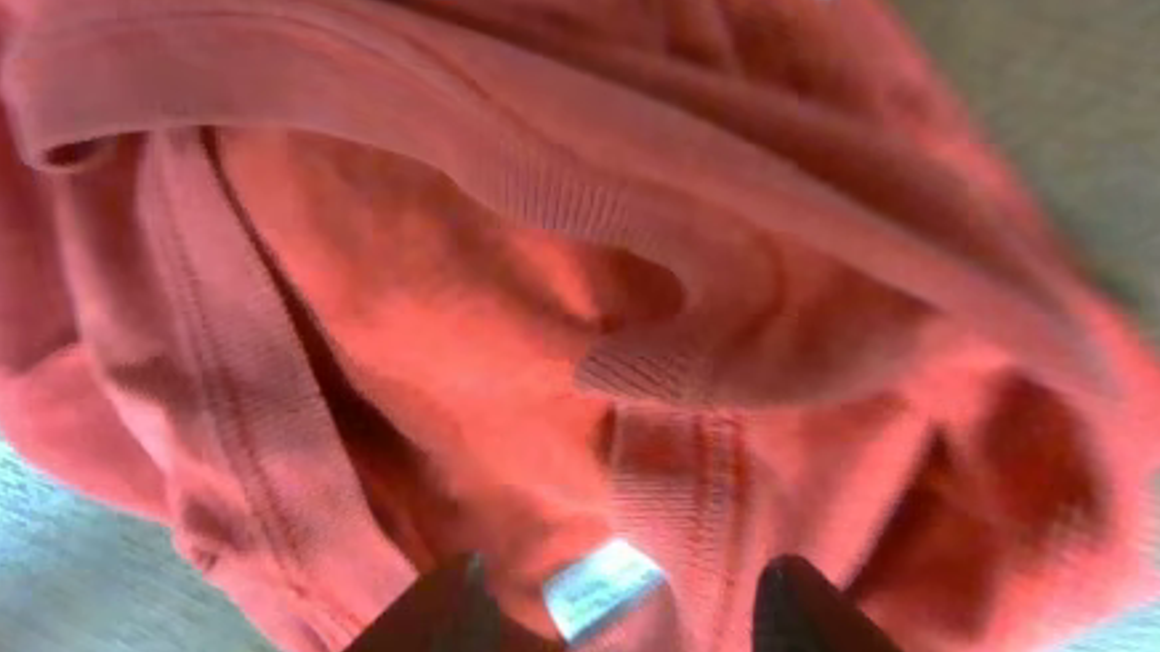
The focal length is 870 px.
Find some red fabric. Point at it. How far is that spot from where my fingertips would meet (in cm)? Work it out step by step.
Where the fingertips would meet: at (618, 596), depth ≈ 9.5 cm
Red fabric: at (506, 243), depth ≈ 15.6 cm
Forward = object depth - fingertip depth = 15.6 - 9.5 = 6.1 cm
Right of the fingertips ≈ -2.0 cm
Down from the fingertips ≈ -4.1 cm
Straight-line distance = sqrt(forward^2 + right^2 + down^2) = sqrt(6.1^2 + (-2.0)^2 + (-4.1)^2) = 7.6 cm
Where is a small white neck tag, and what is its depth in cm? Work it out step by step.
Location: (602, 586)
Edges: (583, 560), (618, 613)
Span in pixels = sqrt((618 - 583)^2 + (613 - 560)^2) = 64 px
Actual span ≈ 1.2 cm
Distance = focal length * actual span / span in pixels = 870 * 1.2 / 64 = 16.3 cm
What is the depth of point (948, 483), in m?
0.161
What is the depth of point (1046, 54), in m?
0.185
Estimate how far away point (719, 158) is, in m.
0.135
